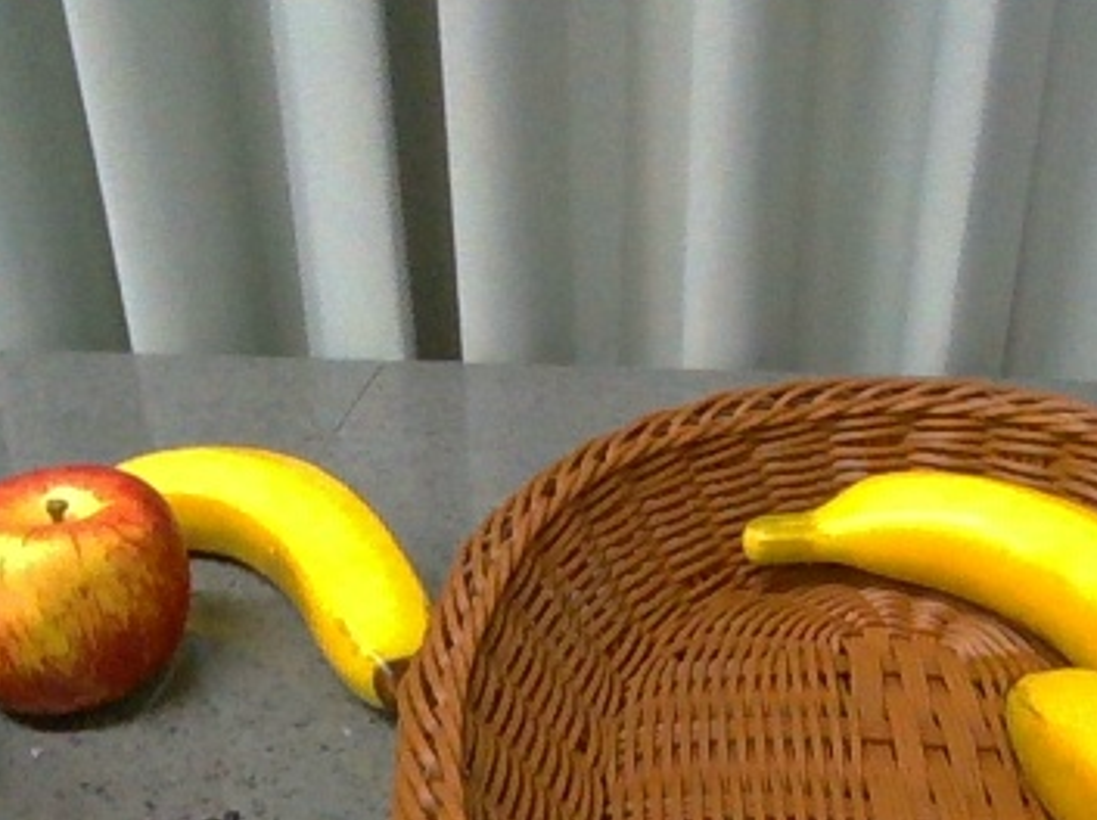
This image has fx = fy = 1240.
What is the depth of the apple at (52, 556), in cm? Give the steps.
True size: about 7.2 cm
Opposite edges: (32, 473), (91, 708)
Size in the image = sqrt((91 - 32)^2 + (708 - 473)^2) = 242 px
Distance = focal length * true size / size in the image = 1240 * 7.2 / 242 = 36.9 cm
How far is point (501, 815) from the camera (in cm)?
27.8
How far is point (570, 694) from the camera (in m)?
0.343
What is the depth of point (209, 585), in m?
0.438
